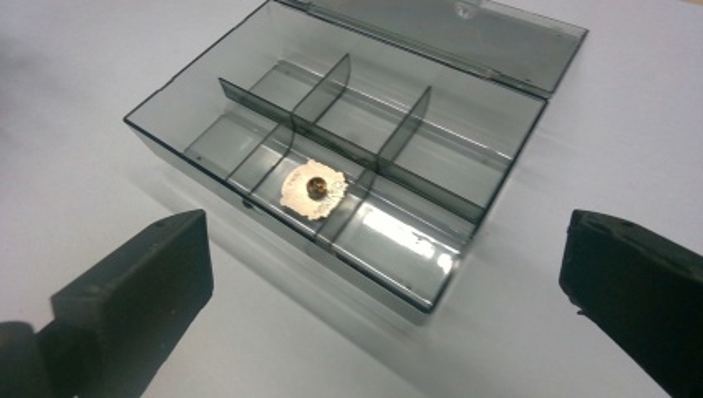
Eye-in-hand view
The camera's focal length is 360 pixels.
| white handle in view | Nope |
| the box at (x=332, y=166)–the spot at (x=259, y=82) distance | 3.8 inches |
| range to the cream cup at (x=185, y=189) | Not in frame |
